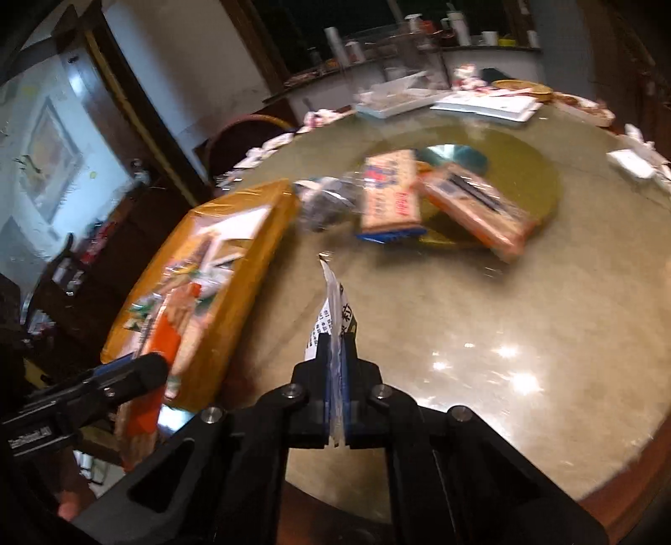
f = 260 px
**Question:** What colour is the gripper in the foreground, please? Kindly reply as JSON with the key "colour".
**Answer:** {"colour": "black"}

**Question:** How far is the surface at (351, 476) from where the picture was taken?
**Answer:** 152 millimeters

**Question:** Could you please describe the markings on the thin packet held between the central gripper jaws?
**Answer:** Dark printed characters on white

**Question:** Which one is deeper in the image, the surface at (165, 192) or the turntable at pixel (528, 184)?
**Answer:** the surface at (165, 192)

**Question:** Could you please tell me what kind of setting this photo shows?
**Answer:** An indoor room, likely a dining area

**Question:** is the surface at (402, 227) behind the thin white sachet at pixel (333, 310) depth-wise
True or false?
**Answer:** true

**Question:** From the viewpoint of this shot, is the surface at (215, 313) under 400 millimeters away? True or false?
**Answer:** true

